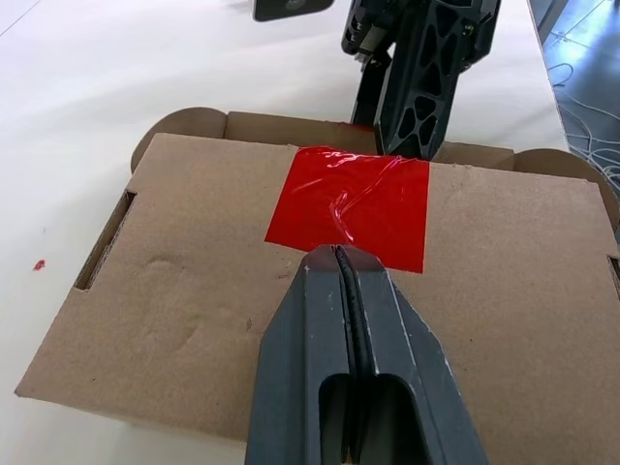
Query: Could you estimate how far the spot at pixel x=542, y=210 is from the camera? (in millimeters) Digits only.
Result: 111
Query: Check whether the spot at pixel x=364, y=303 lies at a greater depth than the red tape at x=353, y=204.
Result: nope
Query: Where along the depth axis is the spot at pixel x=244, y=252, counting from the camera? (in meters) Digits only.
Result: 0.11
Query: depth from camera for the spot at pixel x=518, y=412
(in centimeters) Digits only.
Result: 8
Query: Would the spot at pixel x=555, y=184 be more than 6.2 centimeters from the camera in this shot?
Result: yep
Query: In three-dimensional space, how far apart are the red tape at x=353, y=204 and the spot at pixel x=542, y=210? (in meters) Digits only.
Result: 0.06
